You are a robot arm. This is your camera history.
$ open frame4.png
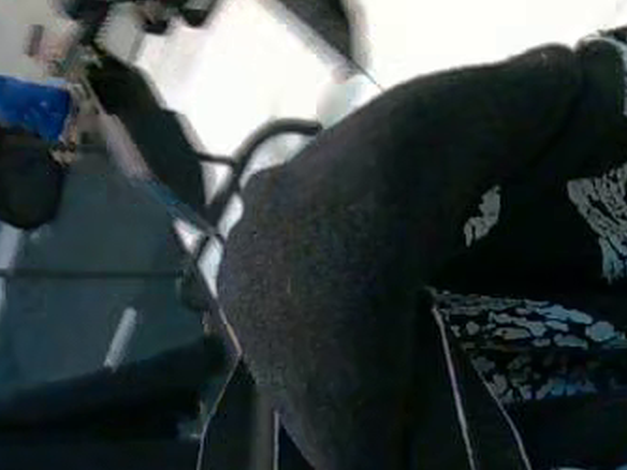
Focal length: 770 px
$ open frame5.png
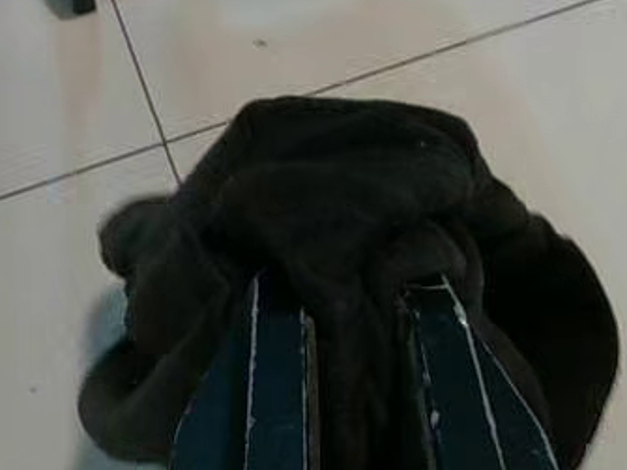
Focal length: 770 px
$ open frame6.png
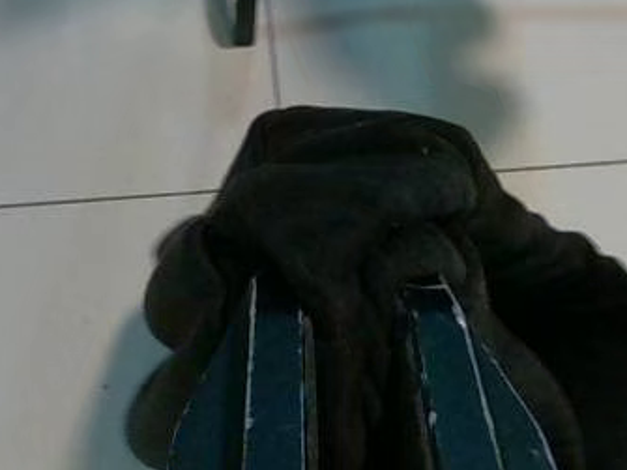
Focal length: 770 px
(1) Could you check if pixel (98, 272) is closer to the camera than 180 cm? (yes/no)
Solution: Yes
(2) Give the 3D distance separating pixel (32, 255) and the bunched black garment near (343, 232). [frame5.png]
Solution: Just about 72.7 cm.
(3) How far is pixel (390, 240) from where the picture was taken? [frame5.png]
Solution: Somewhere near 10.1 cm.
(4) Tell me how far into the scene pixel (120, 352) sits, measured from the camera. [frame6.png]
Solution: That's 76.6 cm.
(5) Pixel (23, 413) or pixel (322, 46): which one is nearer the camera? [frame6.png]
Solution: pixel (23, 413)
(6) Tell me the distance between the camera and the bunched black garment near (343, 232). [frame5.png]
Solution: Roughly 9.6 cm.
